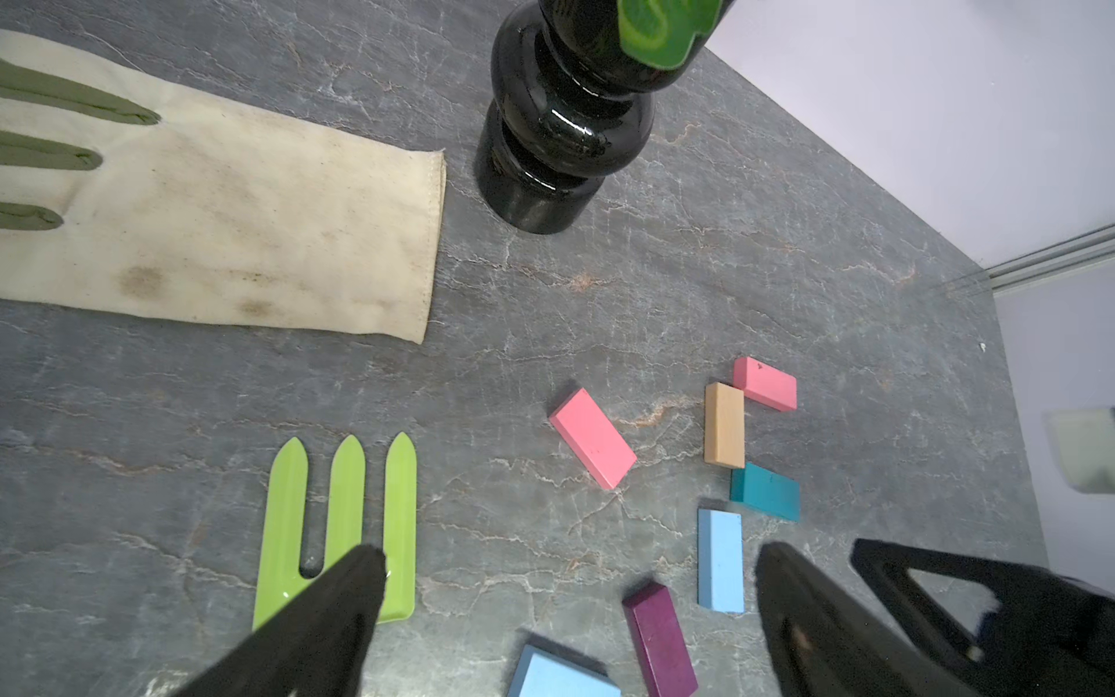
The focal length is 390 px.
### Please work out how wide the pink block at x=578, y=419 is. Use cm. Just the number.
3.1

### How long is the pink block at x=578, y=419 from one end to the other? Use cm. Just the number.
6.1

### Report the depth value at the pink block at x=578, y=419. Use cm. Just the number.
26.0

